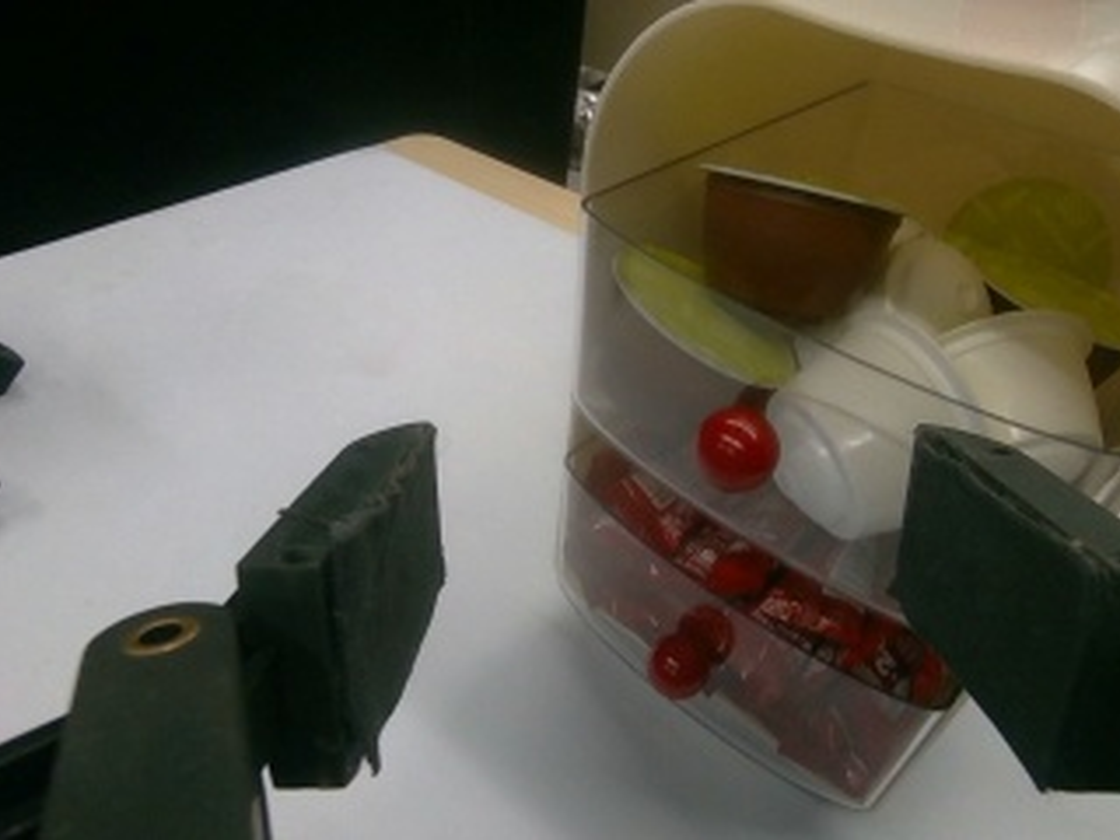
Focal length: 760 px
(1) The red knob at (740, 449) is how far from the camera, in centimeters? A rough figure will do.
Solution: It's about 15 centimeters away.
